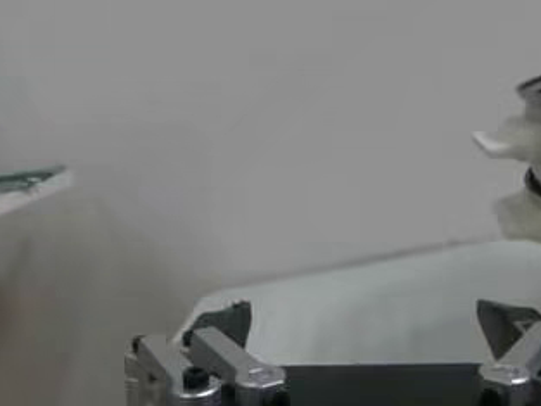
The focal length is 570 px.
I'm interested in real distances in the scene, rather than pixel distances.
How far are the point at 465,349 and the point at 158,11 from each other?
0.558 meters

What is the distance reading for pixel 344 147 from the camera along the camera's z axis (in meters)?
0.742

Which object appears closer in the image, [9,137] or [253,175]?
[253,175]

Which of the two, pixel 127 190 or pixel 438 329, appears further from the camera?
pixel 127 190

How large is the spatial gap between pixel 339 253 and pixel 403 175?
138mm

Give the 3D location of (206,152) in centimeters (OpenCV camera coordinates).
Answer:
(-8.4, -6.8, 78.2)

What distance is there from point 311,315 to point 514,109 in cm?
36.0

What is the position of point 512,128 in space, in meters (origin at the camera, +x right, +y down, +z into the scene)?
(0.170, -0.052, 0.380)

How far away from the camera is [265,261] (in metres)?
0.802

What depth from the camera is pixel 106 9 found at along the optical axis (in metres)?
0.763

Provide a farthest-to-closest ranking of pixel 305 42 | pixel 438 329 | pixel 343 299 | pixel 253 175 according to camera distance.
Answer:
pixel 253 175 > pixel 305 42 > pixel 343 299 > pixel 438 329

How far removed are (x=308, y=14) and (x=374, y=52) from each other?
0.316 ft

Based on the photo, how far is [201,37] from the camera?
0.745 meters

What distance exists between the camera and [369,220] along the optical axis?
29.89 inches

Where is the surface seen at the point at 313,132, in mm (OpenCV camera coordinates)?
(58, -94, 746)

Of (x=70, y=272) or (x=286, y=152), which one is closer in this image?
(x=286, y=152)

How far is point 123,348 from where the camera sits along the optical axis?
87.7 centimetres

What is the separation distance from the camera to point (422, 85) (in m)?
0.703

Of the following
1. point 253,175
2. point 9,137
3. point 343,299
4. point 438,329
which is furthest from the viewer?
point 9,137

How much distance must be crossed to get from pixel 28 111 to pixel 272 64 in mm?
348

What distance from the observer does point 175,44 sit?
2.477 ft

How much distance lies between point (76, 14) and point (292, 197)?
1.230 ft

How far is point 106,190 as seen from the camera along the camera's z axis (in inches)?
32.45
